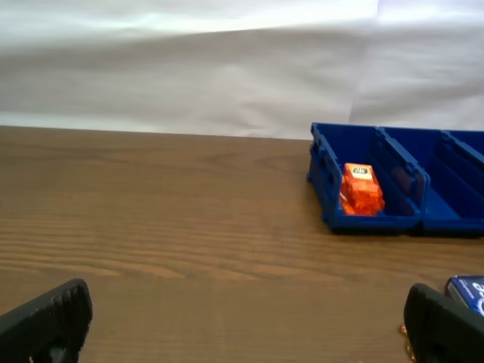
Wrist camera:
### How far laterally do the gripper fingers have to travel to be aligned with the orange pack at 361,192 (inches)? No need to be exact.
5 in to the right.

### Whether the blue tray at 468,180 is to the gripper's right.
Yes.

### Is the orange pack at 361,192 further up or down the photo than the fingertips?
The orange pack at 361,192 is further up in the photo.

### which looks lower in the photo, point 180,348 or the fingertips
Point 180,348 is lower in the photo.

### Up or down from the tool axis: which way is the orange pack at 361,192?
Move the gripper down.

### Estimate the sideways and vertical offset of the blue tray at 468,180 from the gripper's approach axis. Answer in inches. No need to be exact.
It's 11 in to the right and 4 in down in the gripper's frame.

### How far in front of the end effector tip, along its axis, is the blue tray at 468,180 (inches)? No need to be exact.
Looks like 13 in.

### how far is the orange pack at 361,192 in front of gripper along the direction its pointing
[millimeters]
285 mm more.

